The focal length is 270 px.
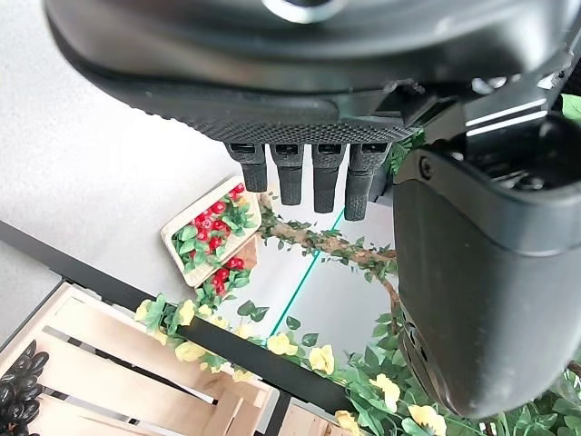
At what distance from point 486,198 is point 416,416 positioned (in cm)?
31.5

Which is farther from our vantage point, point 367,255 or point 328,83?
point 367,255

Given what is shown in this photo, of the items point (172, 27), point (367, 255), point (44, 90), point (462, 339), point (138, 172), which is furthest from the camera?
point (367, 255)

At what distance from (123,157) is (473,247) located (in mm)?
862

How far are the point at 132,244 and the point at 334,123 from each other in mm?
939

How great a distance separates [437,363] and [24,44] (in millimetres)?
783

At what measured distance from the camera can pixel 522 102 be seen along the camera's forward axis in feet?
0.18

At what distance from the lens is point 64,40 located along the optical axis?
0.173 feet

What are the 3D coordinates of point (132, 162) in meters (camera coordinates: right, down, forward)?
(-0.475, -0.178, 0.752)

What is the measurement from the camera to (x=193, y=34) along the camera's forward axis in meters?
0.05

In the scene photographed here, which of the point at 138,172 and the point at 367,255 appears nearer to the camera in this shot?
the point at 138,172

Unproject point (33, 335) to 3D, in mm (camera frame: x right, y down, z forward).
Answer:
(-328, 130, 324)

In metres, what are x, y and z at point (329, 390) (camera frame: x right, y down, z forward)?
(0.024, 0.176, 0.298)

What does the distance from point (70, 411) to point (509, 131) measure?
1.857 ft

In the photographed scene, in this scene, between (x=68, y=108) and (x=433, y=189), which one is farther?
(x=68, y=108)

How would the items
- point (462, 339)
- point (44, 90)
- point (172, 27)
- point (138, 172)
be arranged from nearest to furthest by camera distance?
1. point (172, 27)
2. point (462, 339)
3. point (44, 90)
4. point (138, 172)

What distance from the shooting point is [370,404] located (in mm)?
278

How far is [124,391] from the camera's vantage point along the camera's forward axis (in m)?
0.43

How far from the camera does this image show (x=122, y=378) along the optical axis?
43.1 cm

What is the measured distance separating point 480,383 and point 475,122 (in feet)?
0.23

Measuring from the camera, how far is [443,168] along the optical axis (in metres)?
0.06

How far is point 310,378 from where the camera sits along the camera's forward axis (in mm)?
312

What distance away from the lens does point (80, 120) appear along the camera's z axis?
61.1 cm
